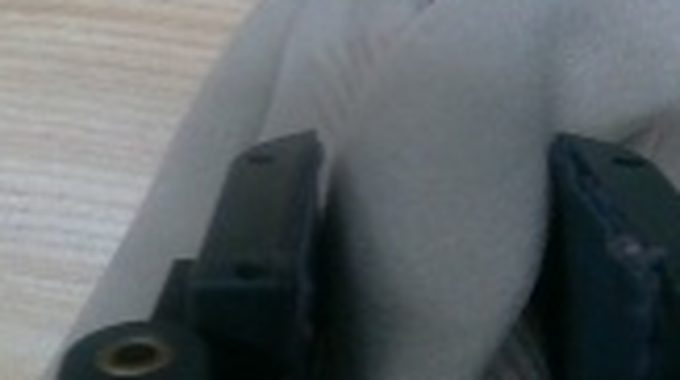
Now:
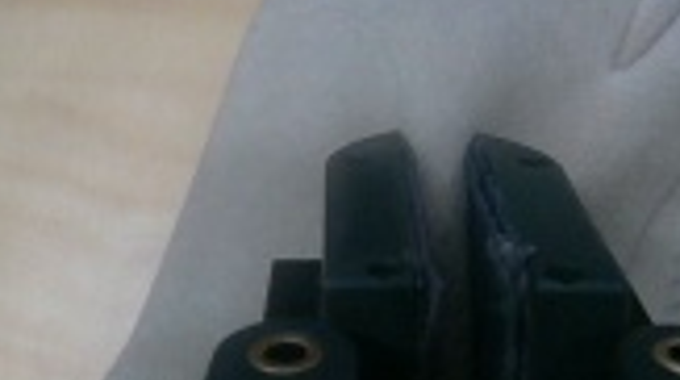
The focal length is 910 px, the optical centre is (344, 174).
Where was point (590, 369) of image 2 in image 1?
on the gripper
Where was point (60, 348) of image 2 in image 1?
out of view
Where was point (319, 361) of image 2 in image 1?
on the gripper
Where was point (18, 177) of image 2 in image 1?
out of view
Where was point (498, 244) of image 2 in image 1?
on the gripper
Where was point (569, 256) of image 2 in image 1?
on the gripper
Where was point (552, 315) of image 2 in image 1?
on the gripper
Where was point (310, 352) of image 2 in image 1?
on the gripper
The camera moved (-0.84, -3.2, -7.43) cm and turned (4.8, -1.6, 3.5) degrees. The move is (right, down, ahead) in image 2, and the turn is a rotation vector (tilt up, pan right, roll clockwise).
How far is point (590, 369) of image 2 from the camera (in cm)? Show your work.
Same point in image 1: it moves with the camera, so can't triangulate
Estimated depth: about 7.3 cm
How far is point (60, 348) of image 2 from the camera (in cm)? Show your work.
Same point in image 1: out of view, so can't triangulate
Estimated depth: about 21.8 cm
